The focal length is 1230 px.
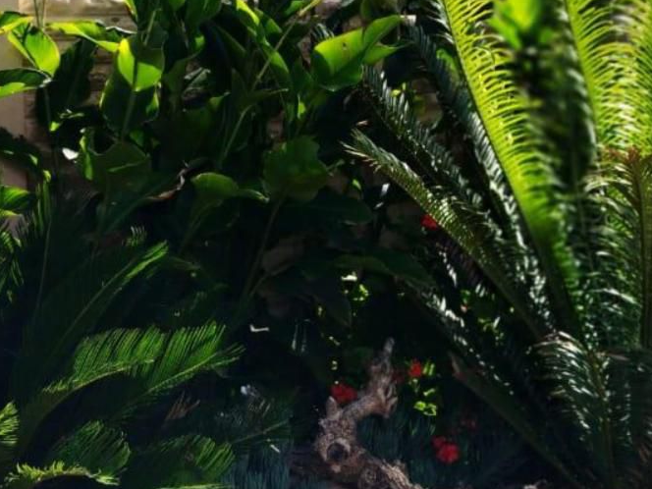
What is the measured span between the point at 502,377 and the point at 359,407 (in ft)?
2.41

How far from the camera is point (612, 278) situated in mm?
4285

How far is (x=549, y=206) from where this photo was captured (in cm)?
432

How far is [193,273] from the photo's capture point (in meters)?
3.88

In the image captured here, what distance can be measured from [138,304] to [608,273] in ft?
5.36

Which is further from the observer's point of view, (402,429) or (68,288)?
(402,429)

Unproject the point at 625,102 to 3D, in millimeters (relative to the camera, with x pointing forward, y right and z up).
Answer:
(4444, 1107, 522)

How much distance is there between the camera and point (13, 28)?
3.94 metres

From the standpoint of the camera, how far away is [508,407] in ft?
13.9

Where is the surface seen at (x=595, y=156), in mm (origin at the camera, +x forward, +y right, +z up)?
(4637, 1033, 335)

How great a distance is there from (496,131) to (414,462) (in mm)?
1160

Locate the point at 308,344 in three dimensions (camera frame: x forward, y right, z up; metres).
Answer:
(4.21, -0.05, -0.33)

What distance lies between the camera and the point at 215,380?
4.16 m

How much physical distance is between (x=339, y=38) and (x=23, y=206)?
114 centimetres

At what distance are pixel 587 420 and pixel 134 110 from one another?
1.76 m

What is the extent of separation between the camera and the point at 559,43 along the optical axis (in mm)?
5067

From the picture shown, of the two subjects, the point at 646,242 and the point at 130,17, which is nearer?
the point at 646,242

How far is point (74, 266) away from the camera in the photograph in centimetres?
369

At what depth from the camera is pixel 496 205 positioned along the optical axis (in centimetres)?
447

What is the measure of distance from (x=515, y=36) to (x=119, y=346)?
2.64 m

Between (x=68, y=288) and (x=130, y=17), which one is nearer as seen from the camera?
(x=68, y=288)
